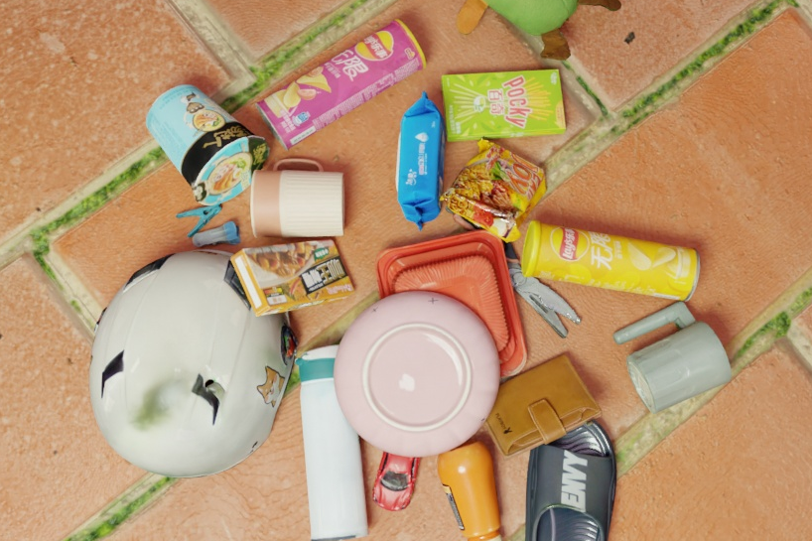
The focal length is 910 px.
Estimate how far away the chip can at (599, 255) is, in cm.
113.6
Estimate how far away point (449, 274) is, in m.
1.060
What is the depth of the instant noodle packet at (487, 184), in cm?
114.1
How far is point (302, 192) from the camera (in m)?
1.080
